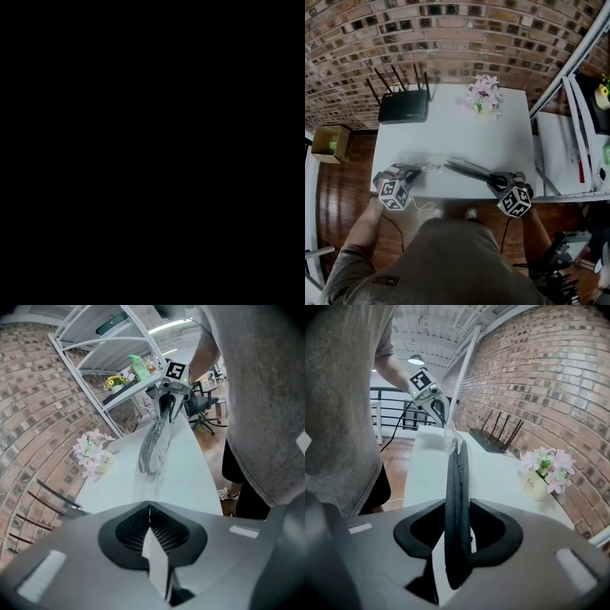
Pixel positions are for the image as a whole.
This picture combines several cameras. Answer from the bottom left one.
deeper of the spot at pixel 180,432 and the spot at pixel 176,462 = the spot at pixel 180,432
distance from camera to the spot at pixel 162,415 = 26.7 cm
range to the spot at pixel 204,460 = 23.3 cm
estimated depth of the spot at pixel 89,500 = 31.5 cm
distance between the spot at pixel 180,432 and the spot at pixel 89,500 = 49.4 cm
deeper of the spot at pixel 135,493 and the spot at pixel 178,444 = the spot at pixel 178,444
d(the spot at pixel 178,444, the spot at pixel 204,460) = 12.0 cm
distance from the spot at pixel 176,462 to the spot at pixel 135,493 = 15.5 cm
